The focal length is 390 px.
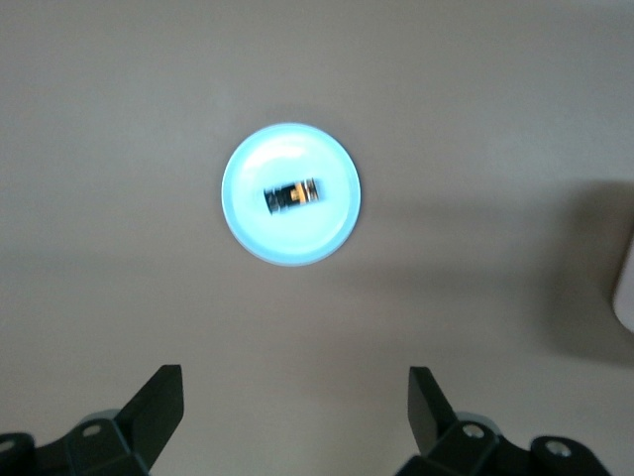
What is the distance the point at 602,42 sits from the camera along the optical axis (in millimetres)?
481

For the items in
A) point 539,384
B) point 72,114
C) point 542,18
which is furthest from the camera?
point 539,384

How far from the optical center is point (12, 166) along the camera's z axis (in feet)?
1.748

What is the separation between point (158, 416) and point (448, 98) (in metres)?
0.497

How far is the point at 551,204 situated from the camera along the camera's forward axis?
1.709ft

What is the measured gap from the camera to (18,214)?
0.545 meters

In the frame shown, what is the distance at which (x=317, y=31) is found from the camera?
1.602 feet

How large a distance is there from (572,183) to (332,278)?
0.350m

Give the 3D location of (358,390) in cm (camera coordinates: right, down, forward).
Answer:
(5.8, 22.4, 58.1)

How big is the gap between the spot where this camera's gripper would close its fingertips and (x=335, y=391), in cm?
45.0

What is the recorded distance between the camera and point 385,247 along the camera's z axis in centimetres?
53.9

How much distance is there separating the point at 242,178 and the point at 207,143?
0.067m

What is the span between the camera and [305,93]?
503 millimetres

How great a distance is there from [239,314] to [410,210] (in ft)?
0.944

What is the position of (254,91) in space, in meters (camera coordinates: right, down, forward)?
(-0.087, -0.198, 0.504)

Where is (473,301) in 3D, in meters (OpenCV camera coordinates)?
(0.219, 0.086, 0.550)

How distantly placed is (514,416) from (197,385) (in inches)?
19.19

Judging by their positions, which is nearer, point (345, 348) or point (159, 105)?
point (159, 105)

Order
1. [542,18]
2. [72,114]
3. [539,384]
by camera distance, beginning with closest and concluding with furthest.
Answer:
[542,18], [72,114], [539,384]

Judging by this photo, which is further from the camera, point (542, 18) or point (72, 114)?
point (72, 114)

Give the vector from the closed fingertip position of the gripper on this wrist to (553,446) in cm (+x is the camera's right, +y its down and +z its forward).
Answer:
(6.9, -1.1, -6.8)

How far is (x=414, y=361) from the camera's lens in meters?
0.569

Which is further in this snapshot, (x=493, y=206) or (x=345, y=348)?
(x=345, y=348)

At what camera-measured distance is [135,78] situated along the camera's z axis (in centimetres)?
50.6

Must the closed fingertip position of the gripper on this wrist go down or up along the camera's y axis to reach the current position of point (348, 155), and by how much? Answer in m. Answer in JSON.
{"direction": "up", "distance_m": 0.179}

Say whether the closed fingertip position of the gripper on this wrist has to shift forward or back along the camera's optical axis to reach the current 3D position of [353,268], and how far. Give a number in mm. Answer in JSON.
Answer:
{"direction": "forward", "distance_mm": 382}

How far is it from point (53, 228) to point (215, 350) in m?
0.292
